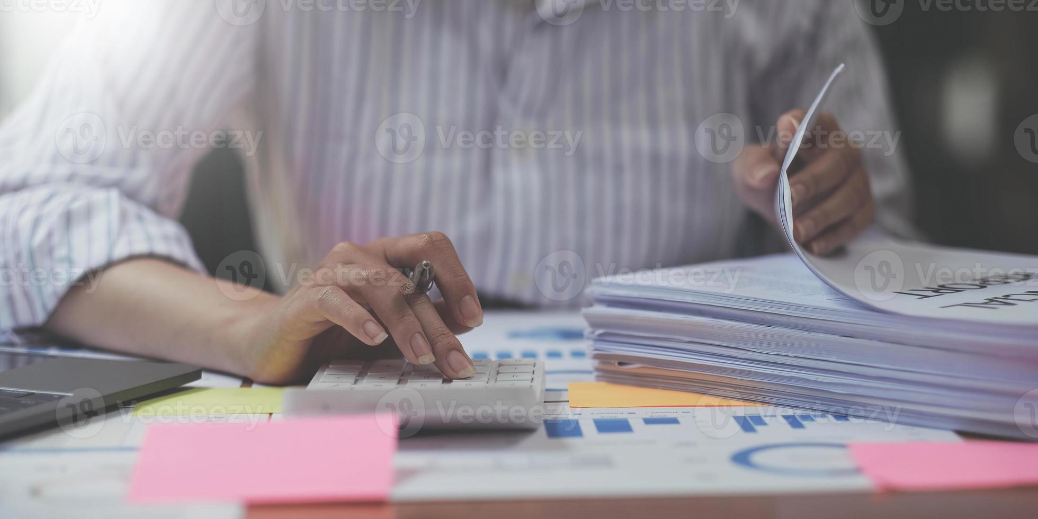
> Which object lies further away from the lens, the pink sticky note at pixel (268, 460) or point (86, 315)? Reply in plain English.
Farther: point (86, 315)
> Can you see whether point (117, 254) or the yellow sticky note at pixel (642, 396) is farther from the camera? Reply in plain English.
point (117, 254)
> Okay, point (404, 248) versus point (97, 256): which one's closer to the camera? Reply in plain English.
That's point (404, 248).
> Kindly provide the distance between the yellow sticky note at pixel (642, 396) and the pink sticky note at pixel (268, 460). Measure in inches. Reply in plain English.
Around 6.8 in.
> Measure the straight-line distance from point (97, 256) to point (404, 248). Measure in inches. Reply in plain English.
That's roughly 8.8 in.
